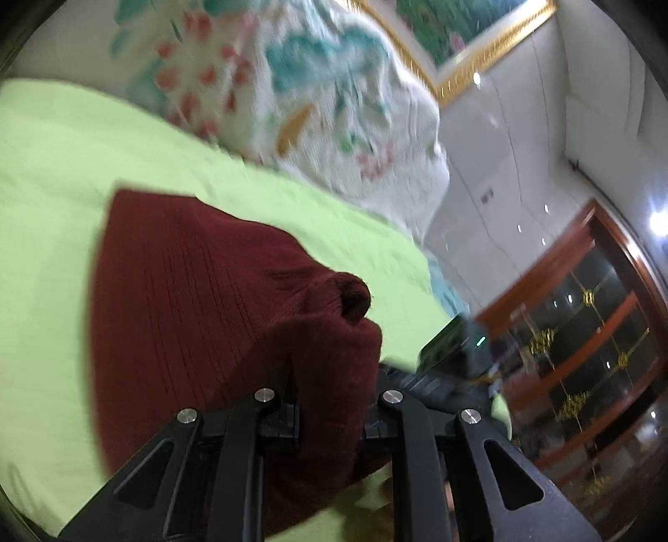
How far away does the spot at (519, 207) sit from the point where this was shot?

Roughly 1.454 meters.

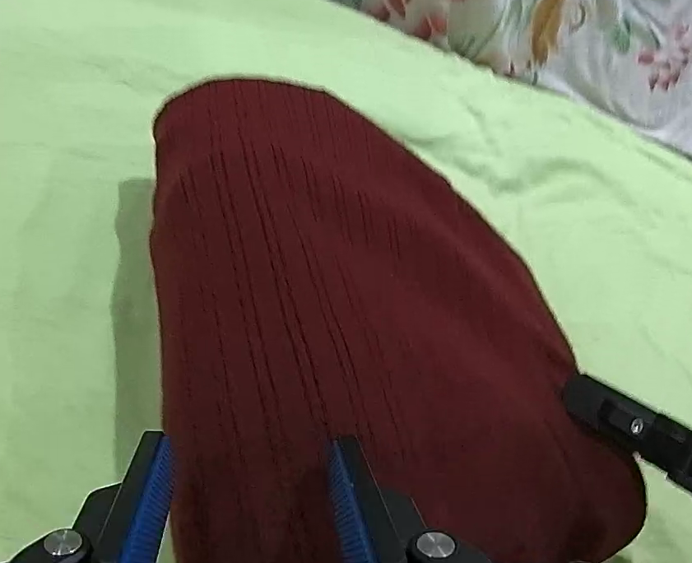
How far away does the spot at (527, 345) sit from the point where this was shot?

Roughly 0.220 meters.

